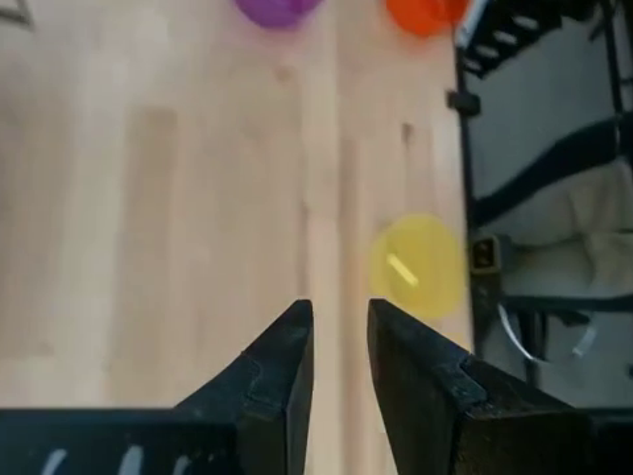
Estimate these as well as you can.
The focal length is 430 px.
Between point (478,172) and point (49,227), which is further from where the shot was taken?
A) point (49,227) B) point (478,172)
B) point (478,172)

Between point (5,334) and point (454,437), which is further from where the shot was taken?
A) point (5,334) B) point (454,437)
A) point (5,334)

Between point (181,334) and point (363,114), which is further from where the shot was taken?
A) point (363,114) B) point (181,334)
A) point (363,114)

How far does the camera sit from point (285,36)?
A) 359 millimetres B) 520 millimetres C) 248 millimetres
B) 520 millimetres

